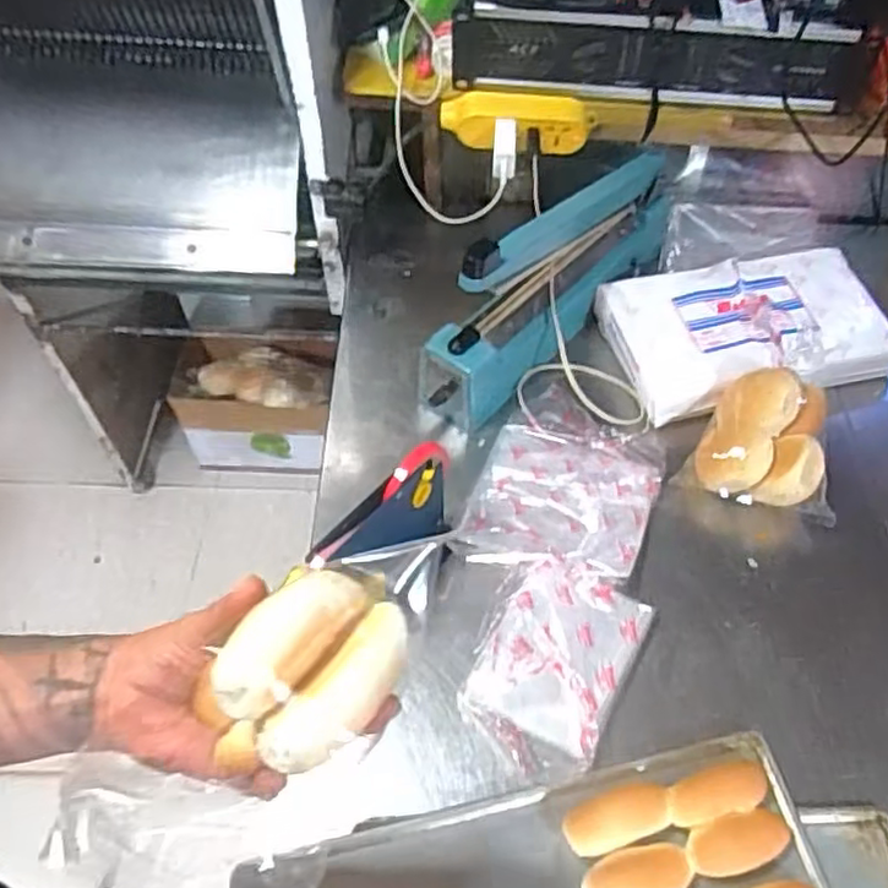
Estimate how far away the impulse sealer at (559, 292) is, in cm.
92.5
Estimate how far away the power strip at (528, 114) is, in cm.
93.1
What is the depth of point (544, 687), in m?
0.696
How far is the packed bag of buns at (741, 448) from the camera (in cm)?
83.6
